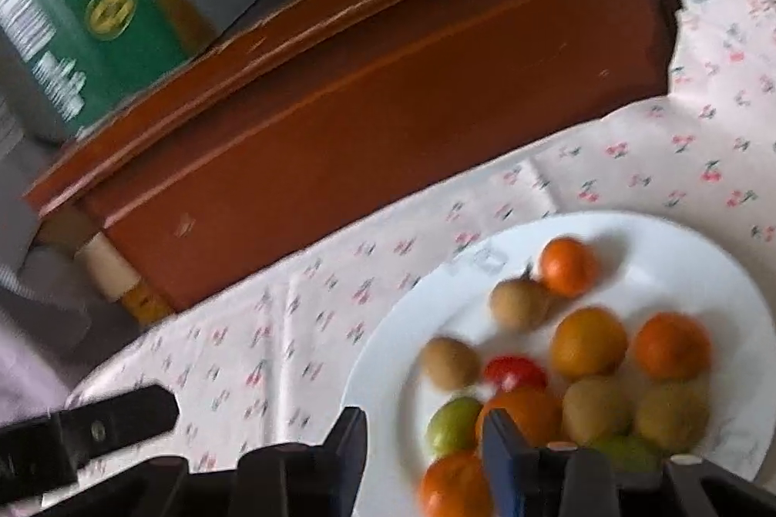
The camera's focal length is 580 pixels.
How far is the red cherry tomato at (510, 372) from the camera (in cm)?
26.2
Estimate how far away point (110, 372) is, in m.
0.439
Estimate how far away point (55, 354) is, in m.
0.539
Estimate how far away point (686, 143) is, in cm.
32.1
